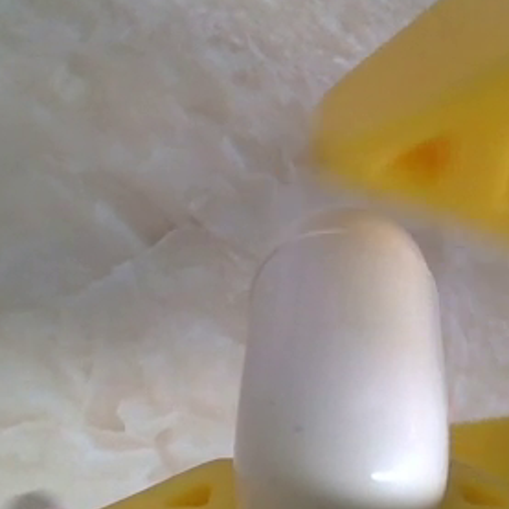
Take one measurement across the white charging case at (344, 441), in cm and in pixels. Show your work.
Real size ≈ 2.0 cm
Edge pixels: (236, 441), (449, 441)
Size in pixels = 449 - 236 = 213 px
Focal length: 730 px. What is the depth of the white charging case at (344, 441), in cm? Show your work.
Depth = focal length × real size / size in pixels = 730 × 2.0 / 213 = 6.9 cm
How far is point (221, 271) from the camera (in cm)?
30.4
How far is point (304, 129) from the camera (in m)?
0.399
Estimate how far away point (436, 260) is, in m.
0.438
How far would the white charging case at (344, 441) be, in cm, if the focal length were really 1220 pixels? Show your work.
Depth = focal length × real size / size in pixels = 1220 × 2.0 / 213 = 11.5 cm
